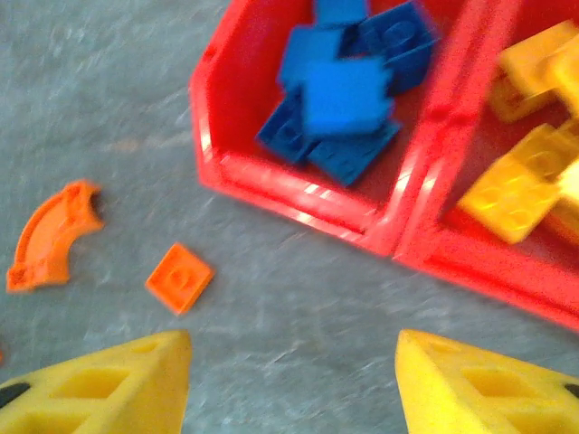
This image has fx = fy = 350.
Query: Moving forward 20 centimeters along where it's aimed, does the hand stay short of the orange lego near (182, 276)?
Result: no
Query: Is the orange lego near (182, 276) leftward or rightward of the gripper? Reply in plain English.
Result: For alignment with the orange lego near (182, 276), the direction of travel is left.
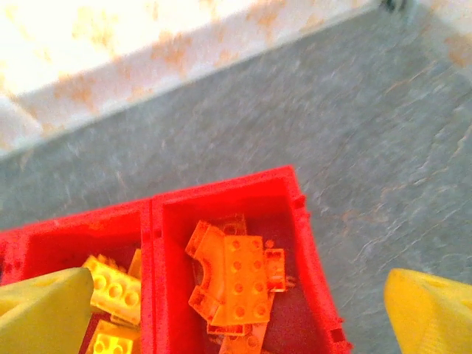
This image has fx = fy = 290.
Query: Moving forward 20 centimeters along where it's aimed, does the hand stay short of the orange lego near (116, 290)?
Result: no
Query: Is the orange lego near (116, 290) leftward or rightward of the gripper? Reply in plain English.
Result: For alignment with the orange lego near (116, 290), the direction of travel is left.
